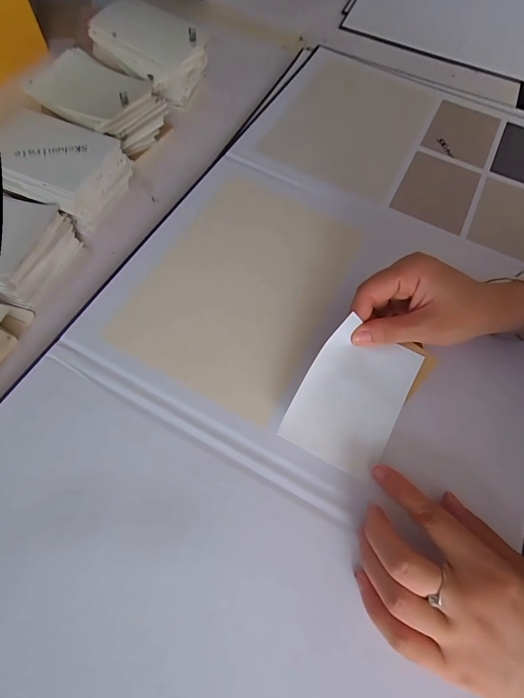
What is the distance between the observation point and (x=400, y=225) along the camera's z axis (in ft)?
1.180

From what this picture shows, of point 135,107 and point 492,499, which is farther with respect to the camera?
point 135,107

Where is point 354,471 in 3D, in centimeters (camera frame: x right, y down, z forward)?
(6.8, 9.0, 24.8)

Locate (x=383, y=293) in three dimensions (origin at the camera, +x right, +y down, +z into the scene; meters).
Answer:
(0.093, -0.043, 0.259)

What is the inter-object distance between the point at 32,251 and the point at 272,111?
0.329 metres

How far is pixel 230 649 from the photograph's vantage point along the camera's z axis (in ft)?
1.213

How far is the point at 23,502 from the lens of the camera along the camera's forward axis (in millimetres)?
383

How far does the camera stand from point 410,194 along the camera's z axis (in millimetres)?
450

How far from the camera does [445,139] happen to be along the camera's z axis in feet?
1.372

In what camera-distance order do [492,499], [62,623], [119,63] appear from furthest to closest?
[119,63] > [62,623] > [492,499]

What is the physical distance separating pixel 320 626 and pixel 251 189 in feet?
1.680

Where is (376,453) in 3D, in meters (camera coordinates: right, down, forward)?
(0.086, 0.079, 0.255)

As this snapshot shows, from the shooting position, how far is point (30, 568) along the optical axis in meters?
0.354

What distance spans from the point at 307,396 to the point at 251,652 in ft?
1.058

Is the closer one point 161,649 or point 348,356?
point 348,356

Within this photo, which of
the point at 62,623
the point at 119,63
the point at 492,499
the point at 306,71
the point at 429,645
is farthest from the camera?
the point at 306,71

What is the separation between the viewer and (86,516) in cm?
41.4

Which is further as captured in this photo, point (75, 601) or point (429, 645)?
point (75, 601)

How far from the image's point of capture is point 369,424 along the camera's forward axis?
0.260 metres

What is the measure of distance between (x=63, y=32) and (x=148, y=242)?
0.477m

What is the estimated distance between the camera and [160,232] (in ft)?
1.088

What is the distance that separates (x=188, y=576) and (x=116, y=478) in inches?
6.13

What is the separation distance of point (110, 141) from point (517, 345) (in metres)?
0.419
